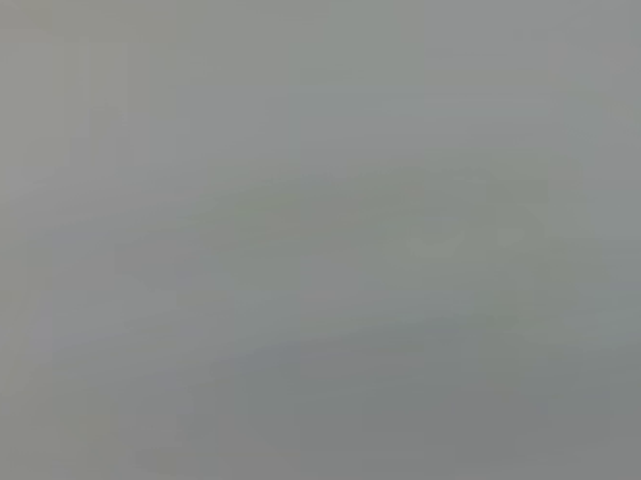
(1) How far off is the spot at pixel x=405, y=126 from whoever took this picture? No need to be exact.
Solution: 48 centimetres
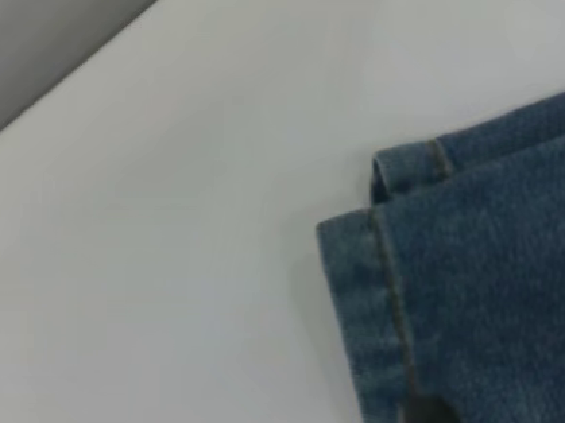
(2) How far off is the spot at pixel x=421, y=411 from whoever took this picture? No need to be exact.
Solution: 12 centimetres
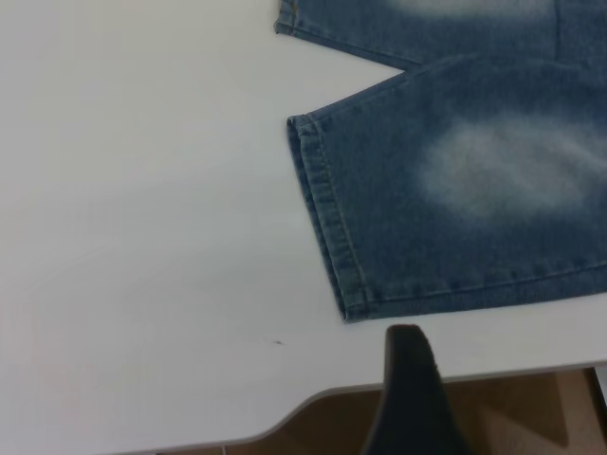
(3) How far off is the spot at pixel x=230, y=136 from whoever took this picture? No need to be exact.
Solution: 49 centimetres
